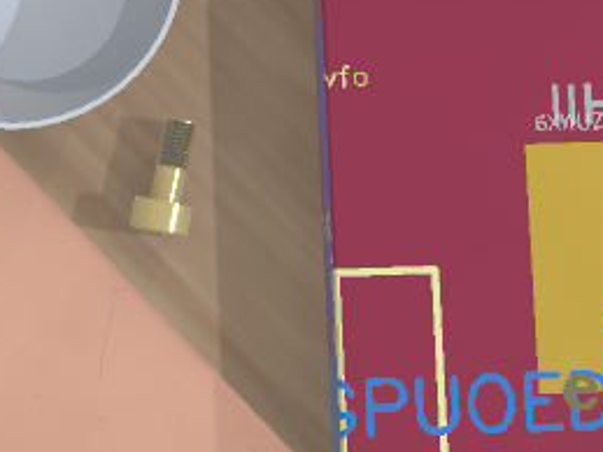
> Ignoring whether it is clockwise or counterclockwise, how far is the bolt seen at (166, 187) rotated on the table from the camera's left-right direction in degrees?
78°
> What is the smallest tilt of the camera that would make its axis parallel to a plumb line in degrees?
5°
